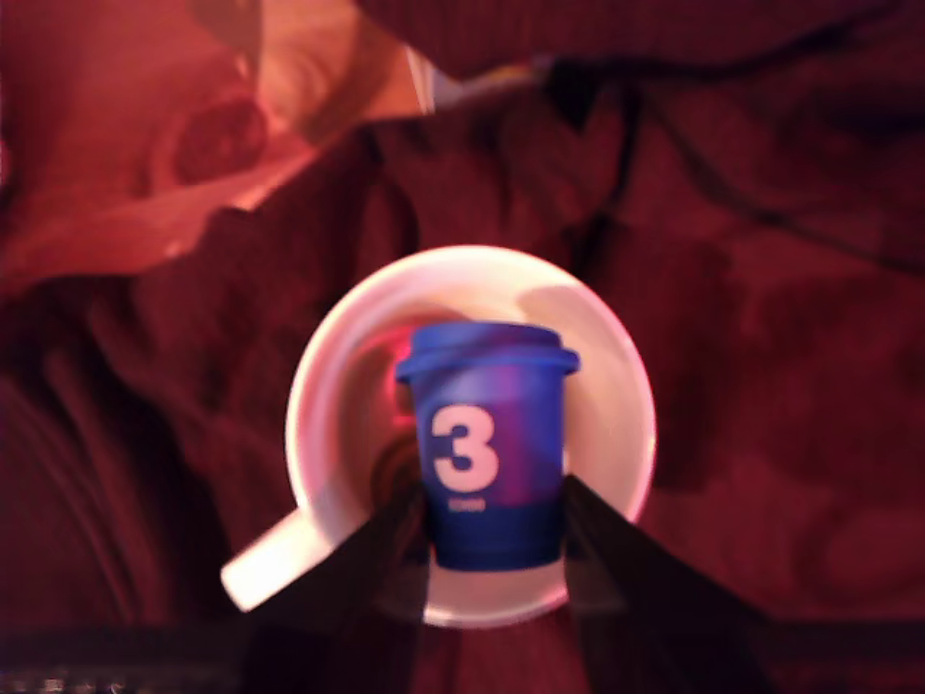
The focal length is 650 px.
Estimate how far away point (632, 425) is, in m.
0.151
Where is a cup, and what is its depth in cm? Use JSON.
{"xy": [486, 383], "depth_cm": 10.9}
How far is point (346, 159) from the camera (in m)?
0.212
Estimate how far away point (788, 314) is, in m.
0.231
